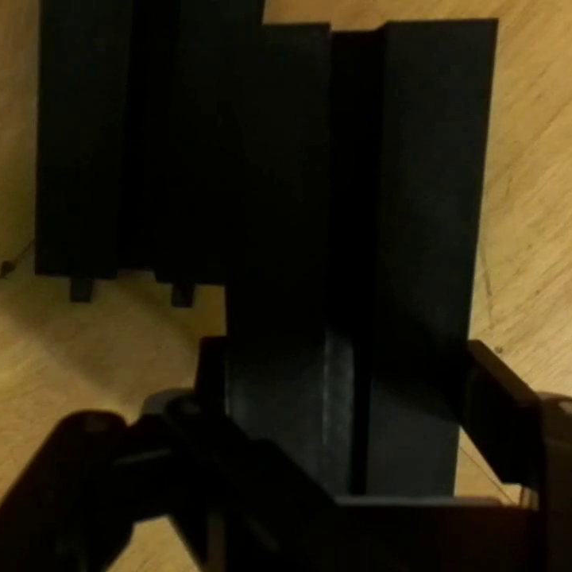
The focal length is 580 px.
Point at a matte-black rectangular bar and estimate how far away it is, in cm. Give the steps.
Location: (86, 26)
Opposite edges: (37, 137), (124, 139)
Size in the image = √((124 - 37)² + (139 - 137)²) = 87 px
True size ≈ 2.6 cm
Distance from the camera = focal length × true size / size in the image = 580 × 2.6 / 87 = 17.3 cm
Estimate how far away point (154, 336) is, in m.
0.217
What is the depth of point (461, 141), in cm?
13.3
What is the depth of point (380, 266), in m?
0.142
